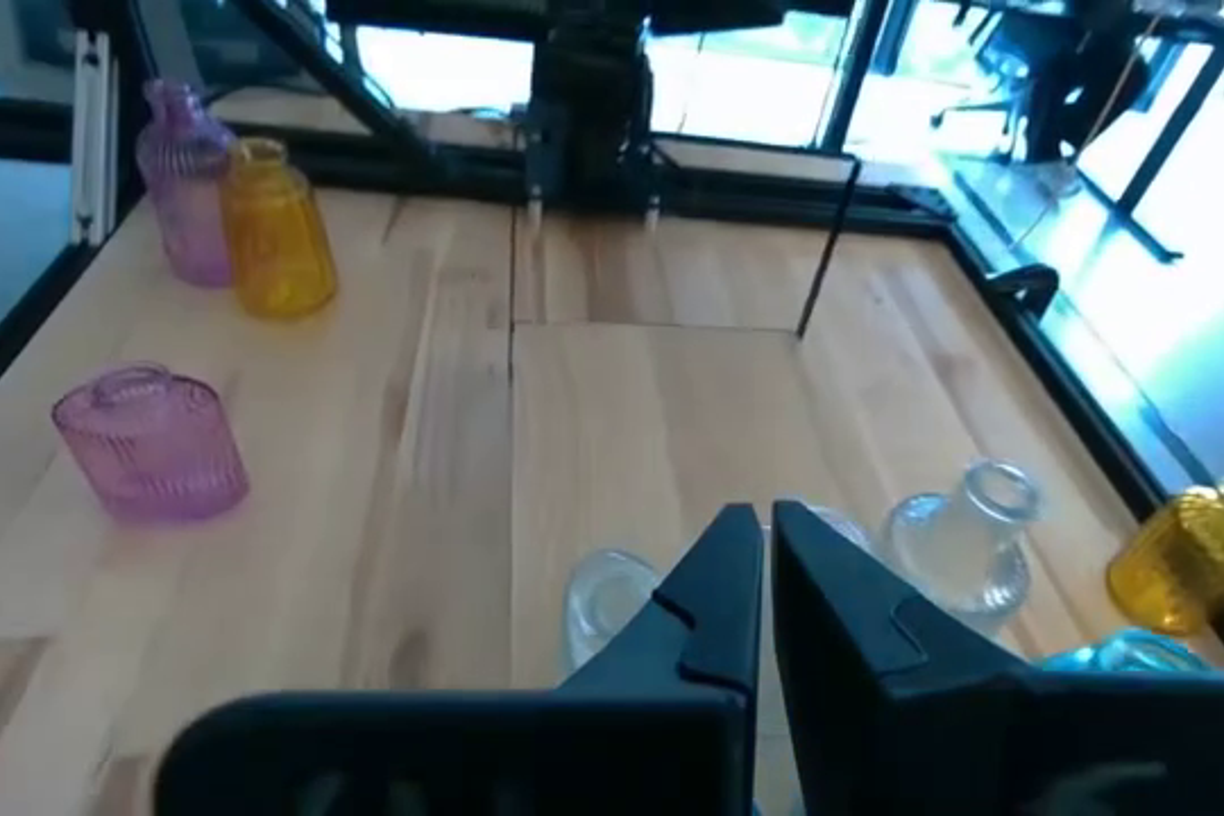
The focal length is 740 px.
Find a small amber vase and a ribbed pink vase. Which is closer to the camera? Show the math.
Small amber vase: pixel (284, 279), depth: about 49.9 cm
Ribbed pink vase: pixel (143, 418), depth: about 34.5 cm
Compare the depths: 34.5 < 49.9
Closer to the camera: ribbed pink vase
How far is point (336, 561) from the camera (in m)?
0.385
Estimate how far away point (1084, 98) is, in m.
3.100
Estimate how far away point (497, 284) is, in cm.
58.4
